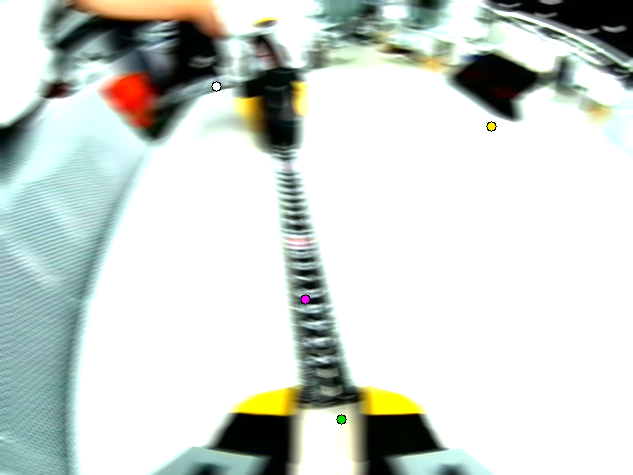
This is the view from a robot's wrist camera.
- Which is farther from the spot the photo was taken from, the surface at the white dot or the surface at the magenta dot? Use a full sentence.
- Between the surface at the magenta dot and the surface at the white dot, the one that lies farther from the camera is the surface at the white dot.
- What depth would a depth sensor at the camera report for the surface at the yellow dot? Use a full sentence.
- Along the camera's viewing axis, the surface at the yellow dot is 34.1 centimetres out.
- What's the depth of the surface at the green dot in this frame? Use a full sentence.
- The surface at the green dot appears at a camera distance of 11.2 centimetres.
